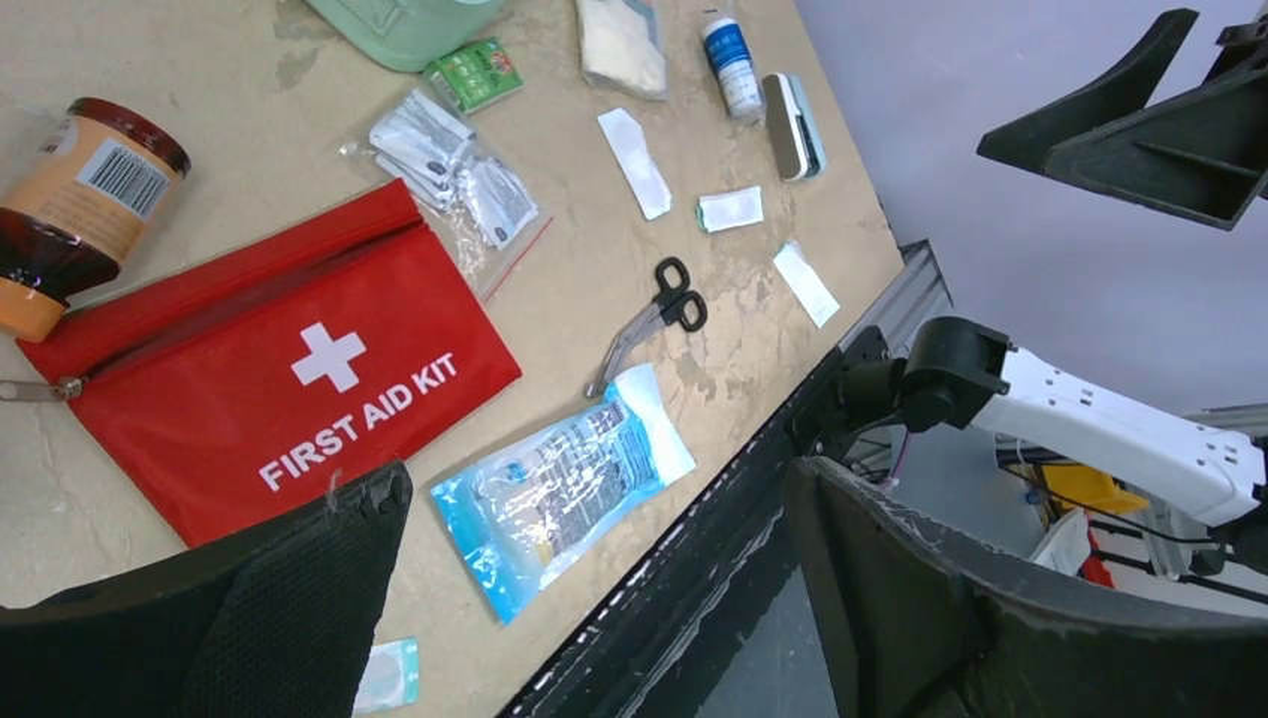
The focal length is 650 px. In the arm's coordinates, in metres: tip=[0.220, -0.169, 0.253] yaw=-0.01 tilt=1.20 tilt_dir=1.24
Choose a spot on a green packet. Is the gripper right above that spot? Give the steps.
Green packet: at (473, 75)
Spot straight below the gripper: (333, 503)
Gap right in the image ≈ 0.045 m
Gap up in the image ≈ 0.264 m
Image right, in the arm's axes = (cos(yaw), sin(yaw)) = (cos(-0.01), sin(-0.01)) = (1.000, -0.010)
Image up, in the arm's axes = (-sin(yaw), cos(yaw)) = (0.010, 1.000)
Move = gap right × image right + gap up × image up = 0.045 × (1.000, -0.010) + 0.264 × (0.010, 1.000) = (0.048, 0.264) m
Goal = tip + move = (0.220, -0.169) + (0.048, 0.264) = (0.268, 0.095) m
Length of the move = √(0.048² + 0.264²) = 0.268 m
Lined up (within 0.02 m)? 0.268 ≥ 0.02, so no
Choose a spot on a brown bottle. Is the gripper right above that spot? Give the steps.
Brown bottle: at (81, 208)
Spot straight below the gripper: (333, 503)
Gap right in the image ≈ -0.117 m
Gap up in the image ≈ 0.109 m
Image right, in the arm's axes = (cos(yaw), sin(yaw)) = (cos(-0.01), sin(-0.01)) = (1.000, -0.010)
Image up, in the arm's axes = (-sin(yaw), cos(yaw)) = (0.010, 1.000)
Move = gap right × image right + gap up × image up = -0.117 × (1.000, -0.010) + 0.109 × (0.010, 1.000) = (-0.116, 0.110) m
Goal = tip + move = (0.220, -0.169) + (-0.116, 0.110) = (0.104, -0.059) m
Length of the move = √((-0.116)² + 0.110²) = 0.160 m
Lined up (within 0.02 m)? 0.160 ≥ 0.02, so no
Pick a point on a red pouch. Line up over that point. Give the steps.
Red pouch: at (283, 367)
Spot straight below the gripper: (333, 503)
Gap right in the image ≈ -0.035 m
Gap up in the image ≈ 0.065 m
Image right, in the arm's axes = (cos(yaw), sin(yaw)) = (cos(-0.01), sin(-0.01)) = (1.000, -0.010)
Image up, in the arm's axes = (-sin(yaw), cos(yaw)) = (0.010, 1.000)
Move = gap right × image right + gap up × image up = -0.035 × (1.000, -0.010) + 0.065 × (0.010, 1.000) = (-0.034, 0.065) m
Goal = tip + move = (0.220, -0.169) + (-0.034, 0.065) = (0.186, -0.104) m
Length of the move = √((-0.034)² + 0.065²) = 0.073 m
Lined up before moving (within 0.02 m)? 0.073 ≥ 0.02, so no
